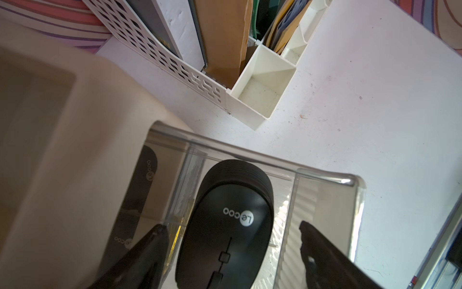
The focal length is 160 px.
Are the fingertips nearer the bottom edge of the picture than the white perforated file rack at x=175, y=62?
yes

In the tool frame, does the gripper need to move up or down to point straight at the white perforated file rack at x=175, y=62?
up

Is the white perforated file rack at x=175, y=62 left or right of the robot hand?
left

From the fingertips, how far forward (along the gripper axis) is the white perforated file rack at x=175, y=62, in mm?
about 213 millimeters

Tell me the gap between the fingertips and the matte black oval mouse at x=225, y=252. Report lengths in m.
about 0.013 meters

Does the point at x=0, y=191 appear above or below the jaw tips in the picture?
above

